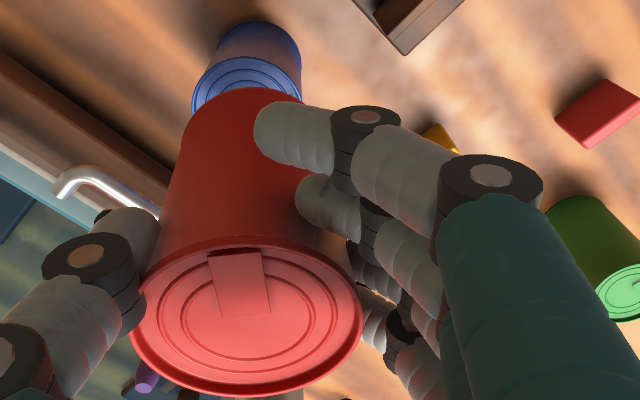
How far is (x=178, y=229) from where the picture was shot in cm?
12.9

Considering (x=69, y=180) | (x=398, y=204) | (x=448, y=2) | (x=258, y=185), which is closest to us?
(x=398, y=204)

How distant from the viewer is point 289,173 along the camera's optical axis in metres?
0.149

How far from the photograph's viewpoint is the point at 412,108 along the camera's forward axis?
15.52 inches

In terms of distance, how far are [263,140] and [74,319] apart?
2.27 inches

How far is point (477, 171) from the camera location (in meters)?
0.082

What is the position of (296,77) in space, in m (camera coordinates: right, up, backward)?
(-0.015, 0.078, -0.298)

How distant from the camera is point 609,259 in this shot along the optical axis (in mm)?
380

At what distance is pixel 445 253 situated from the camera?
0.244 feet

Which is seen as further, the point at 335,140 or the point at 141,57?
the point at 141,57

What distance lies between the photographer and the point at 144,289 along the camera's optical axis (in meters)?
0.128

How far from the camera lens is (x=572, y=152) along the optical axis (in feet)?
1.391

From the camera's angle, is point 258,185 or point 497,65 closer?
point 258,185

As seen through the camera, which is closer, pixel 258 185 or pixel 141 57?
pixel 258 185

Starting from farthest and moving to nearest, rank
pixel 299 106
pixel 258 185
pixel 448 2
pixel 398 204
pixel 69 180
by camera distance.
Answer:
pixel 448 2
pixel 69 180
pixel 258 185
pixel 299 106
pixel 398 204

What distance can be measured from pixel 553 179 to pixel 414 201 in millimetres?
405

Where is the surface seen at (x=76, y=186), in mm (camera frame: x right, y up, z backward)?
(-144, 8, -279)

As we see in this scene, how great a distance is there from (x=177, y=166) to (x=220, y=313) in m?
0.062

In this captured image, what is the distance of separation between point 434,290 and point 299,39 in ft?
0.983

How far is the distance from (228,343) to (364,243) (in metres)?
0.056

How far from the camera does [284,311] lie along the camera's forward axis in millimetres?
138

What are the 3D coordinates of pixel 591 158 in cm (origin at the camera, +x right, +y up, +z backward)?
(24.7, 3.8, -42.8)

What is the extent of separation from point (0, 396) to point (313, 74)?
0.326m
